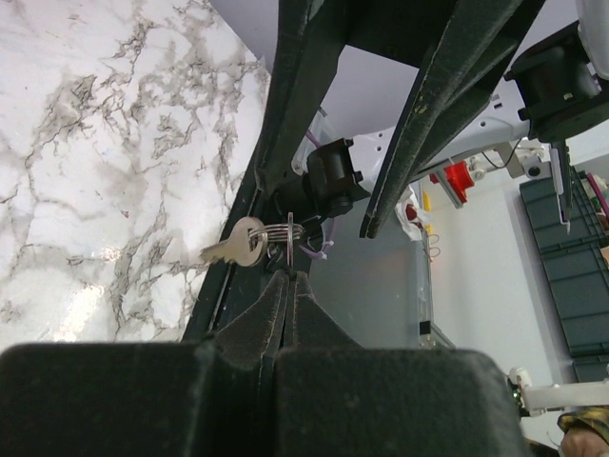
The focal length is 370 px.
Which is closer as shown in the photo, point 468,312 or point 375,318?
point 375,318

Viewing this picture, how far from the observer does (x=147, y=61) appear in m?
0.453

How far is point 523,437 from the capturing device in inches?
1.17

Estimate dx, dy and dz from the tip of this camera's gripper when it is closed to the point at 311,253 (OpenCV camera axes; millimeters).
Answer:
(13, 14, 436)

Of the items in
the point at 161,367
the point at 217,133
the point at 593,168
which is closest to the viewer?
the point at 161,367

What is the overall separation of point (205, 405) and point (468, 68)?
0.323ft

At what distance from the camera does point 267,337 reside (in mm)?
83

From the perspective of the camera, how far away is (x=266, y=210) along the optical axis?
0.533 metres

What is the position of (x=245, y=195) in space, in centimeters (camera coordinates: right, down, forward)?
(-8.6, -5.2, 52.0)

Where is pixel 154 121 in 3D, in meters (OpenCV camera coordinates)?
(-0.178, -0.131, 0.434)

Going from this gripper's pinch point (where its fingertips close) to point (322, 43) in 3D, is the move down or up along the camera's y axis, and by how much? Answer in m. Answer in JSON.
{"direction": "up", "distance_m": 0.077}

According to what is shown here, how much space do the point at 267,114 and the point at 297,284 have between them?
5.6 cm

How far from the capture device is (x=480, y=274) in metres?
2.389

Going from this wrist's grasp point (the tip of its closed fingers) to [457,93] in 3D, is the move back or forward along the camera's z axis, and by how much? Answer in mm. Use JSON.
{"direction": "back", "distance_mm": 36}

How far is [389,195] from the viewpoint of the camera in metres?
0.109

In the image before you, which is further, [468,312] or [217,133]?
[468,312]

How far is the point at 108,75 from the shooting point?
40.4 cm

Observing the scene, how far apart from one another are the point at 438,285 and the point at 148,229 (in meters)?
2.385

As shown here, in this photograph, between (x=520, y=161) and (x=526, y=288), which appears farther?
(x=526, y=288)

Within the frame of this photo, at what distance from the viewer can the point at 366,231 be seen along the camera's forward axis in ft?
0.385

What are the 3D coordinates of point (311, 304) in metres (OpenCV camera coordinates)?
(0.001, 0.020, 0.106)

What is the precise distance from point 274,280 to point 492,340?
2331mm

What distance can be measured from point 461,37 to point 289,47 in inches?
1.79

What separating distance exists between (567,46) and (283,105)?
1.276 feet

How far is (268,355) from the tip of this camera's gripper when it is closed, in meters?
0.078

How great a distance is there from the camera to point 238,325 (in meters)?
0.091

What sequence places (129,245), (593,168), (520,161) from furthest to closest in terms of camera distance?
(593,168) → (520,161) → (129,245)
